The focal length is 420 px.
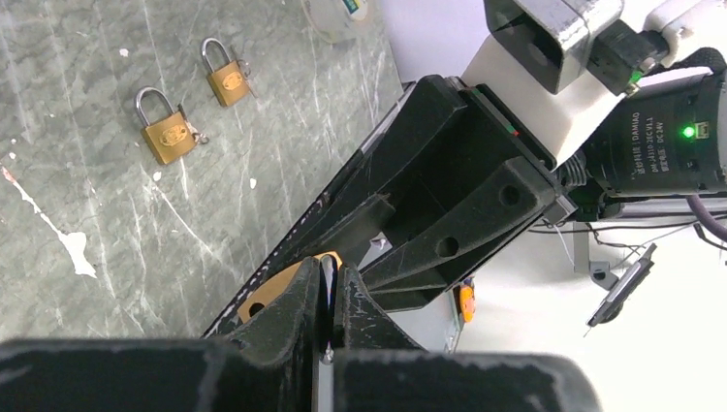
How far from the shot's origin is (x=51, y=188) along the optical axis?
0.26 meters

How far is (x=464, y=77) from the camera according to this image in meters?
0.19

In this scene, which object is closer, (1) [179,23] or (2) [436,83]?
(2) [436,83]

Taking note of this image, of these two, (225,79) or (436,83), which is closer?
(436,83)

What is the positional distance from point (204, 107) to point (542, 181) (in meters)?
0.31

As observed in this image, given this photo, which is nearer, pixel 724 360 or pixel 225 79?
pixel 225 79

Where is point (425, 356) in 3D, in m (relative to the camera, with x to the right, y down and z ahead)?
(0.005, 0.012, 0.033)

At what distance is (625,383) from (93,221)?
1.57 metres

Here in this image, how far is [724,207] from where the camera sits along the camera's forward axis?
0.70 meters

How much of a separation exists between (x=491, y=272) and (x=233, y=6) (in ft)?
3.52

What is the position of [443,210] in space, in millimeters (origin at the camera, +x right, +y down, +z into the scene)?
(38, 2, 204)

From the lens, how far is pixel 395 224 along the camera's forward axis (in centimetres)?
22.8

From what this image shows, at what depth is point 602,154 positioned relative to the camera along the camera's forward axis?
0.693 ft

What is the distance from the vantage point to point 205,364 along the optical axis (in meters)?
0.03

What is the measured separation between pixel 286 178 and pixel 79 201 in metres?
0.22

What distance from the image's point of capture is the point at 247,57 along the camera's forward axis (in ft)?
1.40

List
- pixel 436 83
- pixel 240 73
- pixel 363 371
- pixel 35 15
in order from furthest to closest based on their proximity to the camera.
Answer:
pixel 240 73 → pixel 35 15 → pixel 436 83 → pixel 363 371

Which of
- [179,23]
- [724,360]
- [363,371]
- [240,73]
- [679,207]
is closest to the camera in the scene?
[363,371]

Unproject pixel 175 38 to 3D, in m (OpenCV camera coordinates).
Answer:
(-0.159, -0.142, 0.352)

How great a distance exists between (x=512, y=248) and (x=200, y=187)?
0.99 metres

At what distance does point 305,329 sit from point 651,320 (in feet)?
4.31

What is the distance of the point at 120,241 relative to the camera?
0.986 ft

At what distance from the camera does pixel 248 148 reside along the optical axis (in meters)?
0.42
